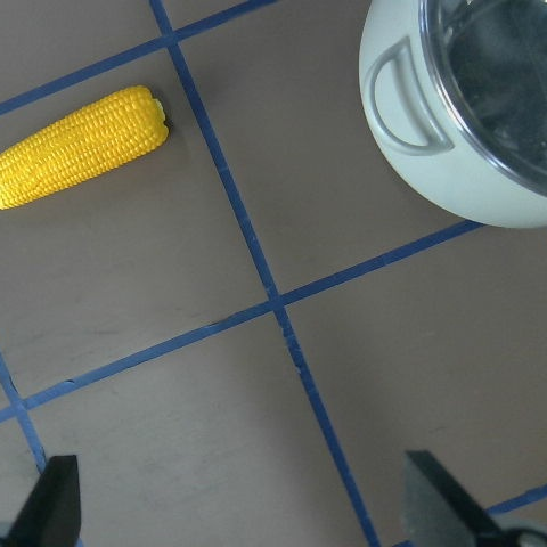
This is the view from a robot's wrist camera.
Q: Which direction should a lid resting on the corn be shifted in the image to cover the lid instead, right or left?
A: right
Q: If this photo is mirrored horizontally, which side of the corn will the lid be on, right or left?
A: left
